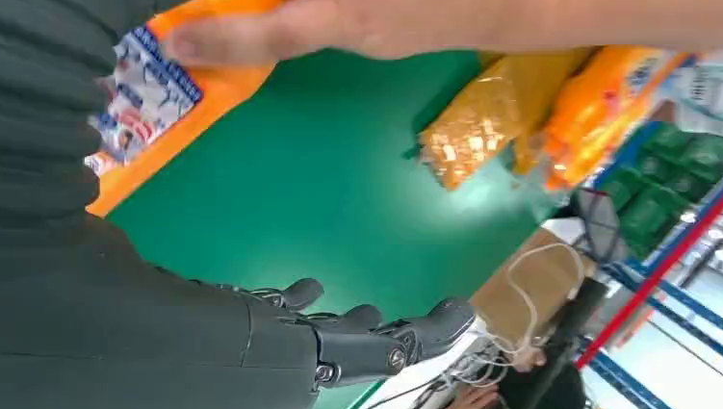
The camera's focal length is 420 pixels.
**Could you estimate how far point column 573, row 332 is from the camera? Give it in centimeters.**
About 72.6 cm from the camera.

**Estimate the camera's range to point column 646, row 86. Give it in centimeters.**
I'd estimate 56.1 cm.

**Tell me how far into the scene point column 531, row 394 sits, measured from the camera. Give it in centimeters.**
Around 76.6 cm.

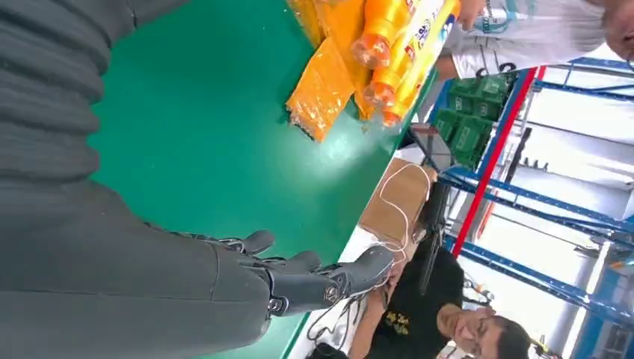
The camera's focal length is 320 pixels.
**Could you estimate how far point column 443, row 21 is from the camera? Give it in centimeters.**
About 69.7 cm from the camera.

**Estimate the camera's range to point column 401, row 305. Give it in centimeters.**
I'd estimate 125.8 cm.

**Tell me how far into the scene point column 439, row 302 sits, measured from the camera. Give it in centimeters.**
Around 125.3 cm.

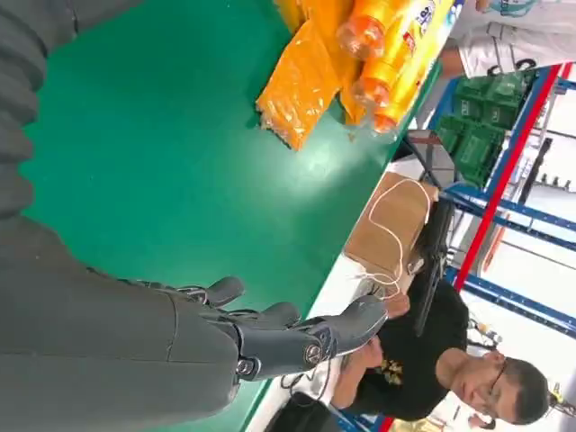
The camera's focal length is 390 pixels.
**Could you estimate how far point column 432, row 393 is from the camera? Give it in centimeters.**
About 123.5 cm from the camera.

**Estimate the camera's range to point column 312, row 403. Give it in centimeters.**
I'd estimate 87.4 cm.

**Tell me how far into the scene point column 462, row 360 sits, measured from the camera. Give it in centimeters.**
Around 120.0 cm.

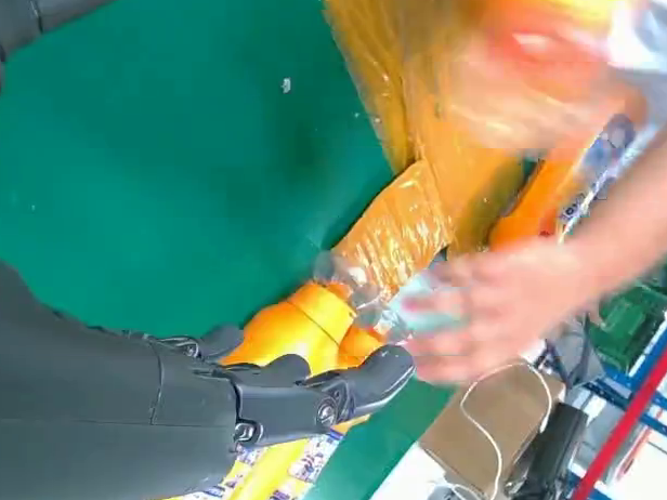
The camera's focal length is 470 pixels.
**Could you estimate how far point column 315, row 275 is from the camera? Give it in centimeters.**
About 39.9 cm from the camera.

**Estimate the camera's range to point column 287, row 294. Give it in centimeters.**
I'd estimate 38.7 cm.

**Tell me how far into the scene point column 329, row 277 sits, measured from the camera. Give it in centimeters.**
Around 39.4 cm.

